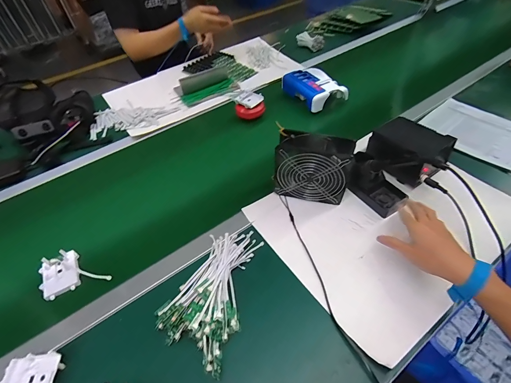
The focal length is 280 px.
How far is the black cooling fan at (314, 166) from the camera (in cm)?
59.3
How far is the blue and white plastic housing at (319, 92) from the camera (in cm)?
90.2
